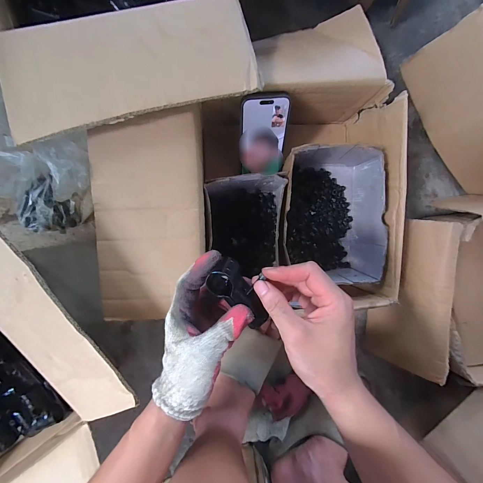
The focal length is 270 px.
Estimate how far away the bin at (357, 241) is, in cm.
45.0
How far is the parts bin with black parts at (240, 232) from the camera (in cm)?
44.3
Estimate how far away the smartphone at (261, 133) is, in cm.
41.5
